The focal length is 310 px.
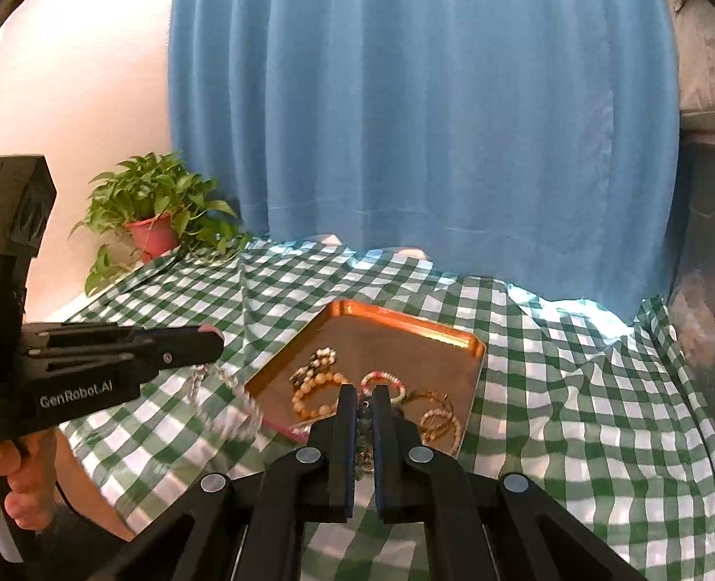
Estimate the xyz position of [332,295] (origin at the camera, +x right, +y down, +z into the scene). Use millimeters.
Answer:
(-45, 8, 549)

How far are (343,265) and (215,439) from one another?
453mm

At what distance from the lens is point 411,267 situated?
656 millimetres

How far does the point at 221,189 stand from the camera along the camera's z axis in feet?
2.458

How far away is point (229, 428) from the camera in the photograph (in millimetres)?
297

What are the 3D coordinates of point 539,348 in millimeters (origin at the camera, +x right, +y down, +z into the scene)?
(279, 84, 409)

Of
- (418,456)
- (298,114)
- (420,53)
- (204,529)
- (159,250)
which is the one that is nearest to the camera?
(204,529)

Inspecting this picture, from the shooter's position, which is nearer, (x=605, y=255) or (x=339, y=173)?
(x=605, y=255)

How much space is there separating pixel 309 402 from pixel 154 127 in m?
0.925

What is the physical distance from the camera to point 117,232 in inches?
24.67

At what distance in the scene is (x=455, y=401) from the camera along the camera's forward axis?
335 millimetres

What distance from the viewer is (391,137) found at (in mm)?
565

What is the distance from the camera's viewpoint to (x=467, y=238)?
54.0 centimetres

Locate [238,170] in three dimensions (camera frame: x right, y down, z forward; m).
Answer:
(-0.291, -0.298, 0.682)

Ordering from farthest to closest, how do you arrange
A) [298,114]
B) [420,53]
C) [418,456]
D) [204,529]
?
[298,114]
[420,53]
[418,456]
[204,529]

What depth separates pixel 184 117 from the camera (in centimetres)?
71.4

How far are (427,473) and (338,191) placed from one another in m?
0.665

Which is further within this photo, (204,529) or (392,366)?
(392,366)

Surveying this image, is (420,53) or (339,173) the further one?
(339,173)

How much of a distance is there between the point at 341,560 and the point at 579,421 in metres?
0.313

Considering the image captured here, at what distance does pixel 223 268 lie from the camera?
0.661 metres

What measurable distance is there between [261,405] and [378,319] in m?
0.229
